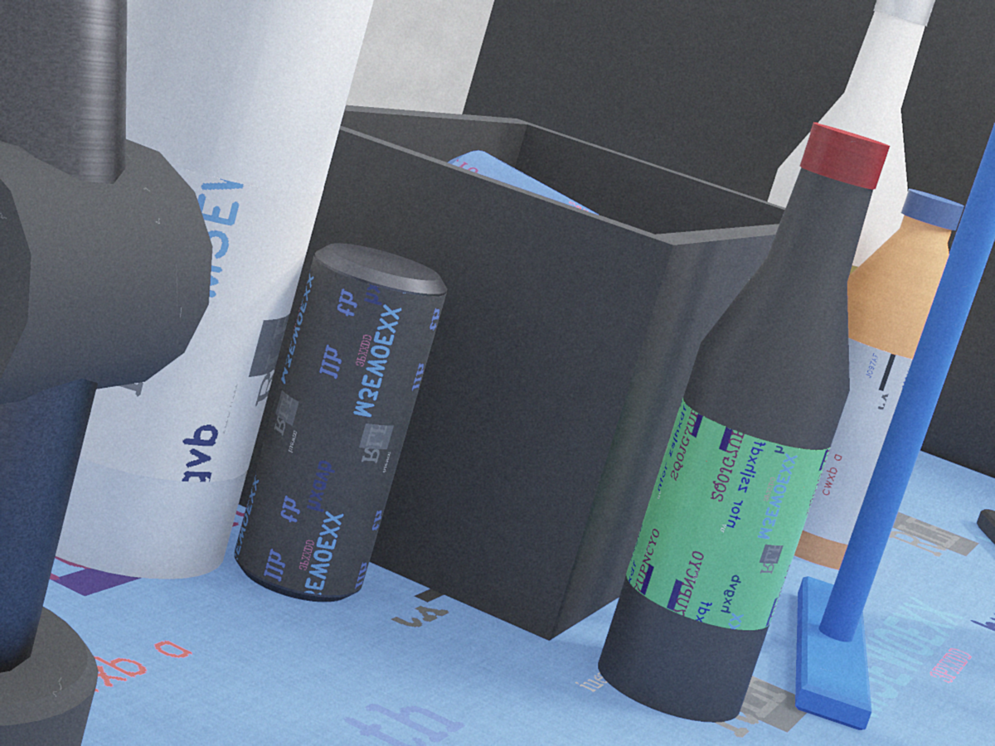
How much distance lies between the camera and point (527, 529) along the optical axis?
748 millimetres

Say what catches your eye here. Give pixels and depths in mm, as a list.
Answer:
- can (338, 422): 696 mm

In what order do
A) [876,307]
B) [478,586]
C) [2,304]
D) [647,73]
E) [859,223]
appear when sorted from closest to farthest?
[2,304] → [859,223] → [478,586] → [876,307] → [647,73]

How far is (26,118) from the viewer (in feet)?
1.521

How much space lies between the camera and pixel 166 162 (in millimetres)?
517

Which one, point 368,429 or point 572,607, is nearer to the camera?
point 368,429

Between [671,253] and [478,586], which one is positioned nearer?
[671,253]

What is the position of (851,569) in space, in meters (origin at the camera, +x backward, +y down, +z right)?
(-0.815, 0.087, 0.157)

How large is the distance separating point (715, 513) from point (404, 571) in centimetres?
14.8

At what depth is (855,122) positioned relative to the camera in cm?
100.6

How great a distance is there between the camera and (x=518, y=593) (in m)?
0.752

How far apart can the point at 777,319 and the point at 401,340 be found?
0.463 ft

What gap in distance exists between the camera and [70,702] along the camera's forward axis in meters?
0.506

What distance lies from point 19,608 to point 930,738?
42.0 centimetres

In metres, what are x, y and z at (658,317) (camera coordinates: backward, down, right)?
(-0.729, -0.022, 0.064)

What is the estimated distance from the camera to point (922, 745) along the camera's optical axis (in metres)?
0.758

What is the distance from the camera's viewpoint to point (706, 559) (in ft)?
2.287

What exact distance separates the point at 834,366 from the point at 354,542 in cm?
19.6
